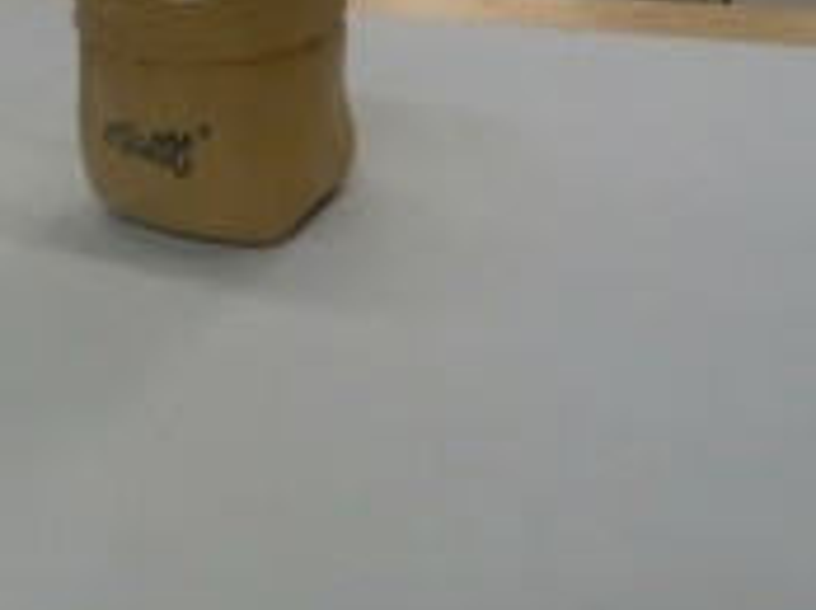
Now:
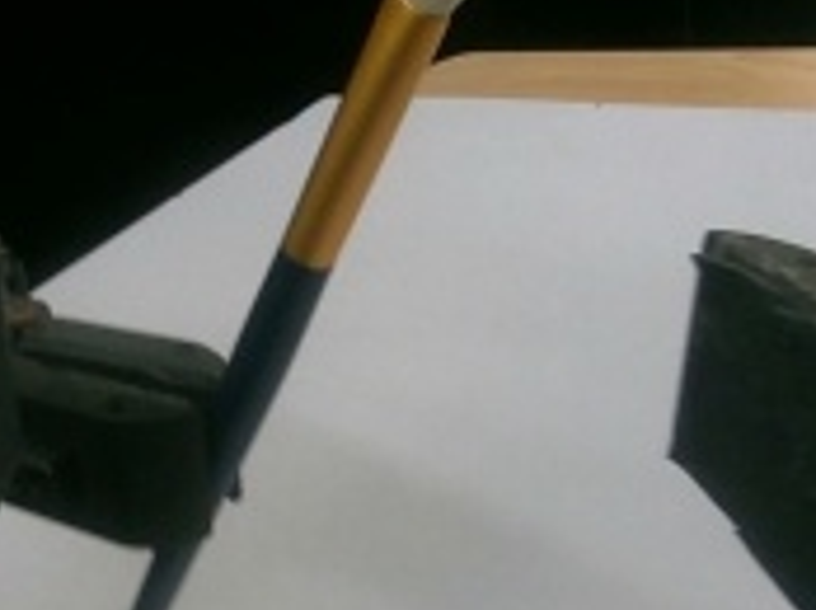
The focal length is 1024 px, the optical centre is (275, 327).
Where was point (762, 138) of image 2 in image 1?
out of view
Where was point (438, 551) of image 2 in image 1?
out of view
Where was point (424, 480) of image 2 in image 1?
out of view
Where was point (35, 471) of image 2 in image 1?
moved
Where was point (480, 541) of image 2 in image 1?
out of view
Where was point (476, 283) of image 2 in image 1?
out of view
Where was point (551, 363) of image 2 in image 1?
out of view
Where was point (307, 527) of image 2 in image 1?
out of view
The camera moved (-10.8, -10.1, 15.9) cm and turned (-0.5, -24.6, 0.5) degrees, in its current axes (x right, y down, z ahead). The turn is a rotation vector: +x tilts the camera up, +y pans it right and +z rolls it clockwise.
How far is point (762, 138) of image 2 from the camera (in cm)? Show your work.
Same point in image 1: out of view, so can't triangulate
Estimated depth ≈ 39.9 cm
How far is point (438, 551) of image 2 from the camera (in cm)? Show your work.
Same point in image 1: out of view, so can't triangulate
Estimated depth ≈ 28.1 cm
